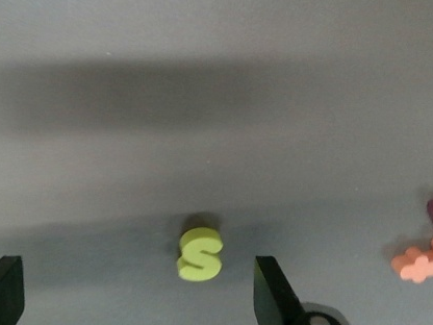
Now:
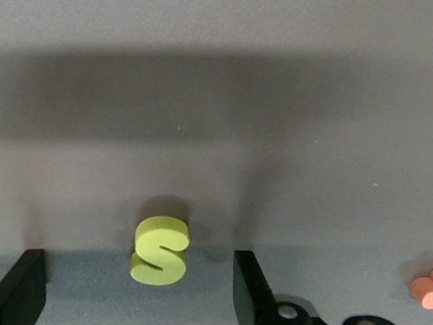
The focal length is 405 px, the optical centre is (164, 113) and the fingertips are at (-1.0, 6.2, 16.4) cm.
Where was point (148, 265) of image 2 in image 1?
[192, 266]
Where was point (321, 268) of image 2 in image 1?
[320, 255]
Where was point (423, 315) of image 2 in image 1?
[403, 285]
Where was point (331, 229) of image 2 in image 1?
[326, 225]
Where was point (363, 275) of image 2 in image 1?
[354, 258]
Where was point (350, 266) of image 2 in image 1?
[343, 251]
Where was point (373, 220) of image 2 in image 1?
[357, 215]
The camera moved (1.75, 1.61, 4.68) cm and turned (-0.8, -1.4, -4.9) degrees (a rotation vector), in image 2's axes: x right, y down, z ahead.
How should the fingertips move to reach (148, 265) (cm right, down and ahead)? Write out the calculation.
Match in image 1: (192, 266)
Lens distortion: small
With the camera's turn undone = (192, 266) rotated by (0.8, 1.4, 4.9) degrees = (189, 262)
Disparity in x = 189 - 148 = 41 px
Pixels from centre = 189 - 164 = 25 px
Depth = (focal length * move right - pixels from centre * move ahead) / disparity = (405 * 1.75 - 25 * 4.68) / 41 = (708.75 - 117) / 41 = 591.75 / 41 = 14.4 cm
Right of the camera = (x - centre x) * depth / focal length = (148 - 164) * 14.4 / 405 = -0.6 cm
Down from the camera = (y - centre y) * depth / focal length = (265 - 113) * 14.4 / 405 = 5.4 cm
Offset = (right, down, depth) - fingertips = (-0.6, 5.4, 14.4) - (-1.0, 6.2, 16.4) = (0.4, -0.8, -2.0) cm
Would closing now pinch that exact spot? yes
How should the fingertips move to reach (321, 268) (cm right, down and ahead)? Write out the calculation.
Match in image 1: (320, 255)
Lens distortion: small
With the camera's turn undone = (320, 255) rotated by (0.8, 1.4, 4.9) degrees = (318, 263)
Disparity in y = 263 - 268 = -5 px, too small to triangulate
Estimated depth: about 15.8 cm
Right of the camera = (x - centre x) * depth / focal length = (321 - 164) * 15.8 / 405 = 6.1 cm
Down from the camera = (y - centre y) * depth / focal length = (268 - 113) * 15.8 / 405 = 6.0 cm
Offset = (right, down, depth) - fingertips = (6.1, 6.0, 15.8) - (-1.0, 6.2, 16.4) = (7.1, -0.2, -0.6) cm
Would closing now pinch that exact spot? no
